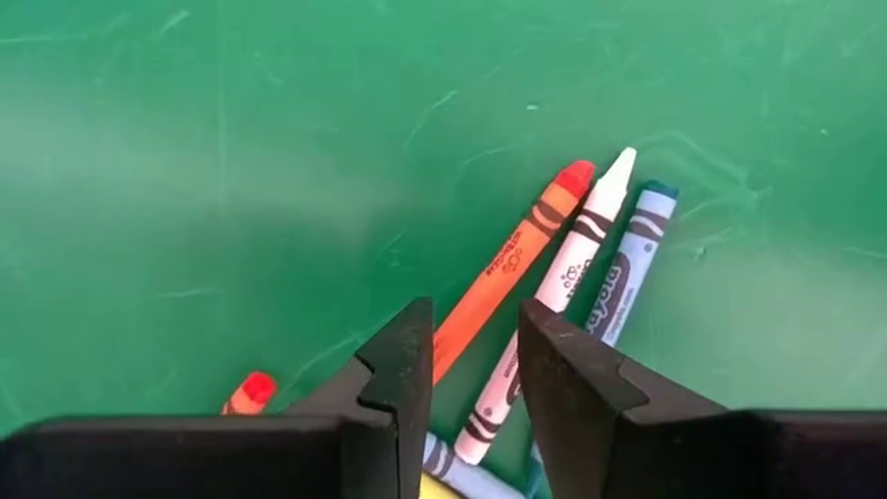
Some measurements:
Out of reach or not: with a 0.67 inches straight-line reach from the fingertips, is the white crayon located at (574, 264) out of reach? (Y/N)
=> Y
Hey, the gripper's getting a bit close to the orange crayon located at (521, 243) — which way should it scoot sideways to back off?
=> left
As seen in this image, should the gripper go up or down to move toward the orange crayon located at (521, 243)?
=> up
